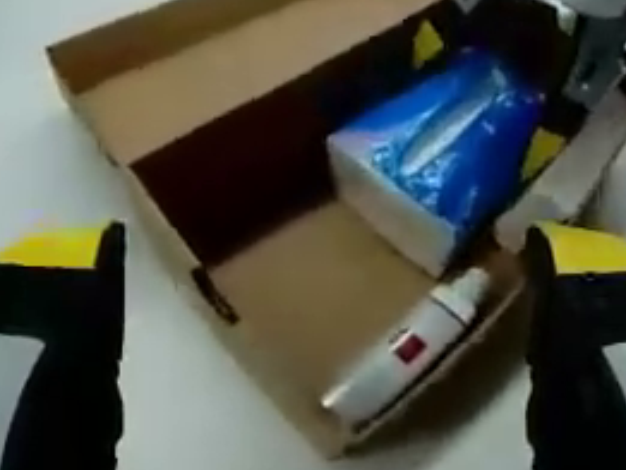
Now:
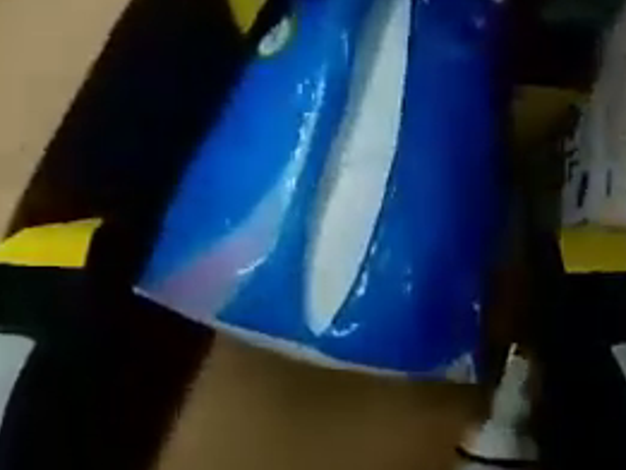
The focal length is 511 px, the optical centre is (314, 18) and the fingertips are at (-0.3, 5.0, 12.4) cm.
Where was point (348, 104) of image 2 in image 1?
[457, 116]
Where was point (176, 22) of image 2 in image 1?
[384, 54]
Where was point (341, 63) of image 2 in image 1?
[458, 93]
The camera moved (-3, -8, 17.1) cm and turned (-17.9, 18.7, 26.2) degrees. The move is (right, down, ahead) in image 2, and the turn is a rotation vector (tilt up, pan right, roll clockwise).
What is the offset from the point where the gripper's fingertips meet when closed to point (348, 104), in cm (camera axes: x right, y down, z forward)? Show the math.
Same point in image 1: (457, 116)
Lens distortion: small
Without the rotation = (457, 116) rotated by (17.9, -18.7, -26.2) degrees = (283, -75)
Shift in y = -75 - 104 = -179 px
Pixels from centre = -75 - 18 = -93 px
Depth = (focal length · move down - pixels from centre · move ahead) / shift = (511 · (-8) - (-93) · 17.1) / (-179) = (-4088 - (-1590.3)) / (-179) = -2497.7 / (-179) = 14.0 cm
Right of the camera = (x - centre x) · depth / focal length = (348 - 314) · 14.0 / 511 = 0.9 cm
Down from the camera = (y - centre y) · depth / focal length = (104 - 18) · 14.0 / 511 = 2.4 cm
Offset = (right, down, depth) - fingertips = (0.9, 2.4, 14.0) - (-0.3, 5.0, 12.4) = (1.2, -2.6, 1.6) cm
Between the fingers? no
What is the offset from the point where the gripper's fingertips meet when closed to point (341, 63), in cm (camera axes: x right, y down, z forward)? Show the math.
Same point in image 1: (458, 93)
Lens distortion: small
Without the rotation = (458, 93) rotated by (17.9, -18.7, -26.2) degrees = (274, -96)
Shift in y = -96 - 63 = -159 px
Pixels from centre = -96 - 18 = -114 px
Depth = (focal length · move down - pixels from centre · move ahead) / shift = (511 · (-8) - (-114) · 17.1) / (-159) = (-4088 - (-1949.4)) / (-159) = -2138.6 / (-159) = 13.5 cm
Right of the camera = (x - centre x) · depth / focal length = (341 - 314) · 13.5 / 511 = 0.7 cm
Down from the camera = (y - centre y) · depth / focal length = (63 - 18) · 13.5 / 511 = 1.2 cm
Offset = (right, down, depth) - fingertips = (0.7, 1.2, 13.5) - (-0.3, 5.0, 12.4) = (1.0, -3.8, 1.1) cm
Between the fingers? no
